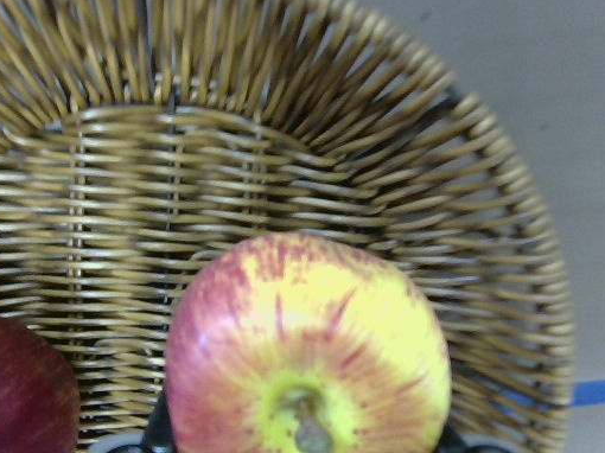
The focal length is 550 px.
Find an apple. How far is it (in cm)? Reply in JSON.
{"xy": [310, 367], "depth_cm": 10.7}
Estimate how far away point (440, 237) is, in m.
0.185
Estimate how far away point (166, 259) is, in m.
0.197
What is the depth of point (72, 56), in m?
0.175
